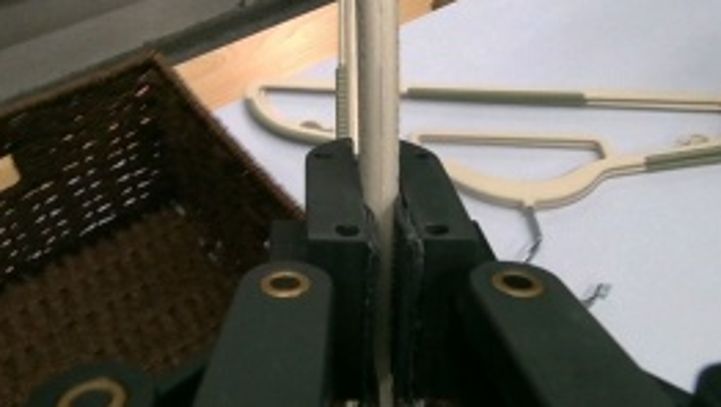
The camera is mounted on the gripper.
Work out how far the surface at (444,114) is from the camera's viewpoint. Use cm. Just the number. 49.6
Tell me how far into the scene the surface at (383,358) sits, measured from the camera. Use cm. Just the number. 8.8
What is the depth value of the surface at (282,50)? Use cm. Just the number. 56.8
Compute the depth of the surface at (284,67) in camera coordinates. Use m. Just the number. 0.551
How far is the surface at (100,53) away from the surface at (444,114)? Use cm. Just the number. 127.1
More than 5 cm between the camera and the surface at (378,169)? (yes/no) Yes.
